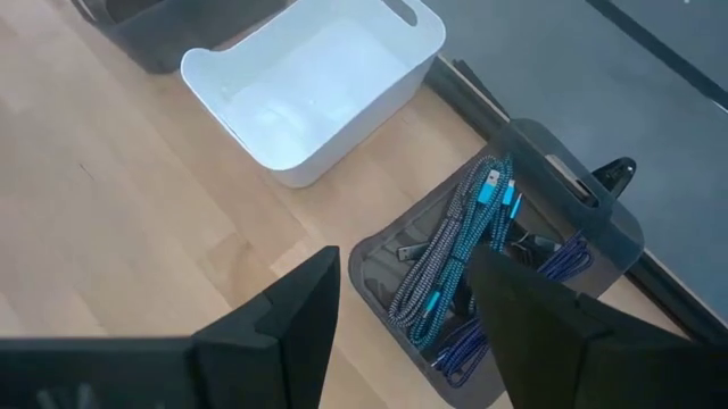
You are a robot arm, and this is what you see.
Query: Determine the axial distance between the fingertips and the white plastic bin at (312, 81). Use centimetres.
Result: around 30.5 cm
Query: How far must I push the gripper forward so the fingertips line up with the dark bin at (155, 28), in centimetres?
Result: around 26.7 cm
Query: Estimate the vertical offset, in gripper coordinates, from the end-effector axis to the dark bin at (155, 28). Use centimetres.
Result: 8.8 cm up
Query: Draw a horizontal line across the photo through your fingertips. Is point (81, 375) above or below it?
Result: below
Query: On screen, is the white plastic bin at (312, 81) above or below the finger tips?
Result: above
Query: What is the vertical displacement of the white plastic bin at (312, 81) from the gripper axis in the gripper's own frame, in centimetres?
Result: 4.1 cm up
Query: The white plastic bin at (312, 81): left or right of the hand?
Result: left
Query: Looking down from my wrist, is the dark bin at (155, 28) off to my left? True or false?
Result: true
